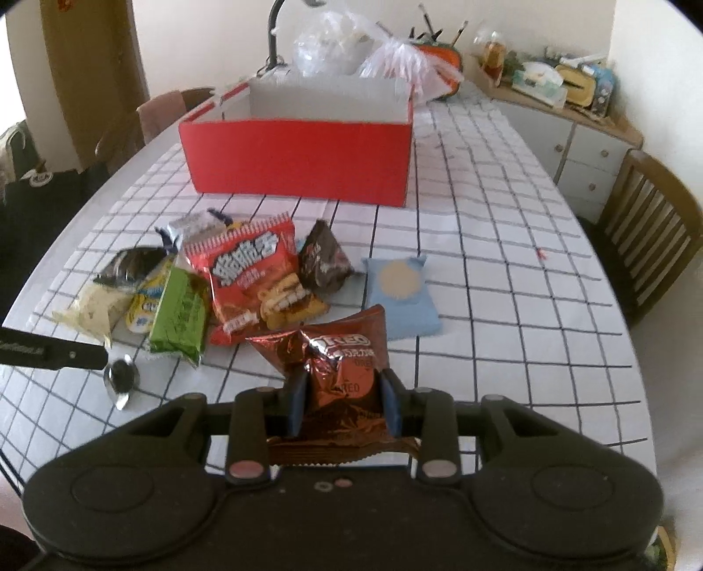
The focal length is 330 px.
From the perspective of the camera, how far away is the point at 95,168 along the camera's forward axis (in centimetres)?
62.4

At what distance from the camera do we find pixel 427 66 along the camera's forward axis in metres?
0.515

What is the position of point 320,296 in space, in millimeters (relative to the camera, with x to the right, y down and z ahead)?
(-21, -2, 278)

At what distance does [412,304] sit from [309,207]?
0.583 ft

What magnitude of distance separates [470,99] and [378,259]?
689 millimetres

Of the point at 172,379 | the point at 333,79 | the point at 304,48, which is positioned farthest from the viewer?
the point at 304,48

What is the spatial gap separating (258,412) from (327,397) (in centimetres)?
4.1

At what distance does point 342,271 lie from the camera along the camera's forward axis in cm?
26.5

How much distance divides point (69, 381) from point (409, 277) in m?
0.331

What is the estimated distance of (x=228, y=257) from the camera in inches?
9.86

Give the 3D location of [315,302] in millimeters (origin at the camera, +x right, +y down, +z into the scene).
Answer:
(-24, 3, 252)

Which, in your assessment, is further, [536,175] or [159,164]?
[159,164]

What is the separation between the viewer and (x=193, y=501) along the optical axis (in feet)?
0.144

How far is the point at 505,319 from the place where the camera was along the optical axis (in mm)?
263

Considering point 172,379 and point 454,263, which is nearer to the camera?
point 172,379

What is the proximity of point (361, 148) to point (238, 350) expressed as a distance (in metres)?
0.225

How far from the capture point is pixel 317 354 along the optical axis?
0.421 ft

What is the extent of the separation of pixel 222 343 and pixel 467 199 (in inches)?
12.87

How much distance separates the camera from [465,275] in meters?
0.297

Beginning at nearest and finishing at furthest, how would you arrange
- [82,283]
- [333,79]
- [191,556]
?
[191,556] < [82,283] < [333,79]

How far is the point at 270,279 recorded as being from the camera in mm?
248

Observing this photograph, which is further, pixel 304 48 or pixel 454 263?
pixel 304 48

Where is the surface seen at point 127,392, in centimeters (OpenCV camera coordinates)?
(-17.5, 7.5, 21.2)
